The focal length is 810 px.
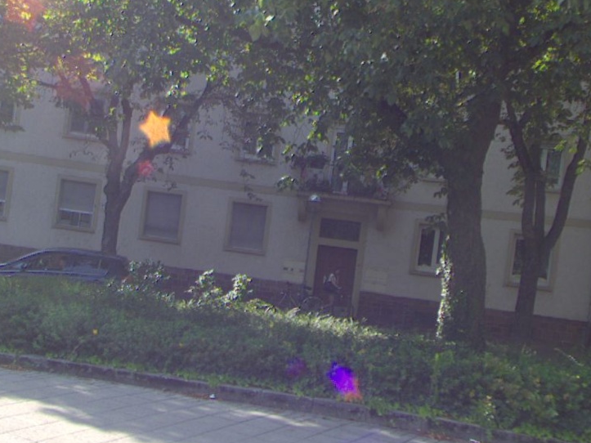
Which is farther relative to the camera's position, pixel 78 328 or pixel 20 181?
pixel 20 181

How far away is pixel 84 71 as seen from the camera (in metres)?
12.3

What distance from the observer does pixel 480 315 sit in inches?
493

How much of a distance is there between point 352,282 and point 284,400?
2026 centimetres

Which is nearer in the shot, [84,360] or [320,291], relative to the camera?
[84,360]

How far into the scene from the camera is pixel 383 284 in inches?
1078

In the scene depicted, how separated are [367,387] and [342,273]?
20.1m

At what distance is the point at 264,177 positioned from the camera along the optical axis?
91.6 ft

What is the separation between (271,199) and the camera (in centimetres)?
2789

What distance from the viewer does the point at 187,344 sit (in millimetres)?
8280

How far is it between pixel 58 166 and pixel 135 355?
67.2ft

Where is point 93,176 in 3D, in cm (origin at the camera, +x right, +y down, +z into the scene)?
(-702, -151, 2748)

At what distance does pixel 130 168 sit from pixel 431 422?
856 inches

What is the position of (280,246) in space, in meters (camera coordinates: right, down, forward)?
(-0.56, 0.84, 27.77)

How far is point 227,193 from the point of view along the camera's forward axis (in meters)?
27.9

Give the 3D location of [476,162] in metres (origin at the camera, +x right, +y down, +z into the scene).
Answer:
(2.69, -0.85, 12.57)

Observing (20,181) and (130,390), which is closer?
(130,390)

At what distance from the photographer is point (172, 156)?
27.8 metres

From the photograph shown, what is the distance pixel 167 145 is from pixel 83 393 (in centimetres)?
2147

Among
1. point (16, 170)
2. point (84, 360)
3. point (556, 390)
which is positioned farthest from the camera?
point (16, 170)

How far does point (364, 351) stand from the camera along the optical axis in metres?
9.14

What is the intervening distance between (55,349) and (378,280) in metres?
19.9

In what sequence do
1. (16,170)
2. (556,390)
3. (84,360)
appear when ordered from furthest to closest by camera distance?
(16,170) > (84,360) > (556,390)
